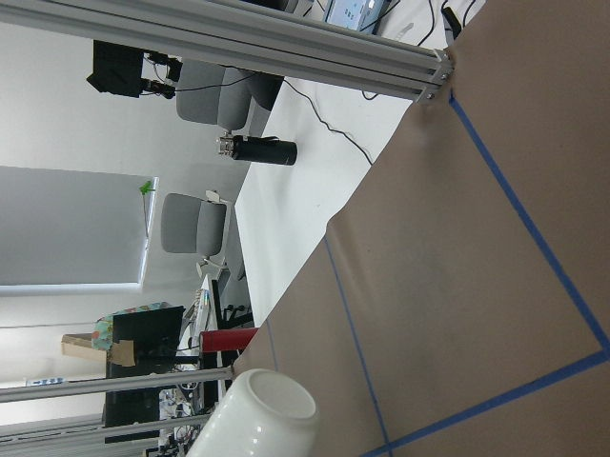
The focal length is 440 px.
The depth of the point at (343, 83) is 548 mm.
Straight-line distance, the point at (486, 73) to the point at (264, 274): 1119 mm.
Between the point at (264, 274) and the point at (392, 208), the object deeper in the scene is the point at (264, 274).
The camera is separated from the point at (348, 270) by 806 mm.
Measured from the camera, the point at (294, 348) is 1019 mm away.
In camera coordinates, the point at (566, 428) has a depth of 425 mm.
